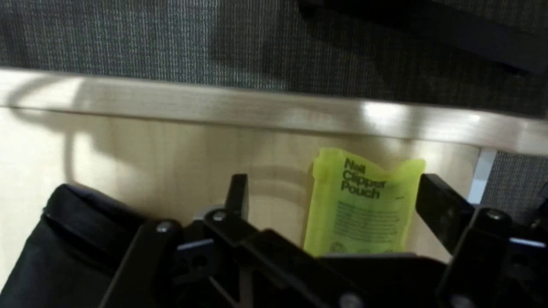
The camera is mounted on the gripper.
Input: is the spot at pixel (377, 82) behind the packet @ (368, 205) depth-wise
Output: yes
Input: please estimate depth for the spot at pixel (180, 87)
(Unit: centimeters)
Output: 16.1 centimeters
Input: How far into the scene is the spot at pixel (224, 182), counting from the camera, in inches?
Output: 7.0 inches
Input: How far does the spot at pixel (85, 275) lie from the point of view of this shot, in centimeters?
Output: 15.5 centimeters
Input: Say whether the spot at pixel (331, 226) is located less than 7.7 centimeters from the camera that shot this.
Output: no
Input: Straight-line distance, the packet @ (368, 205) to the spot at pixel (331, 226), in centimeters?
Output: 2.5 centimeters
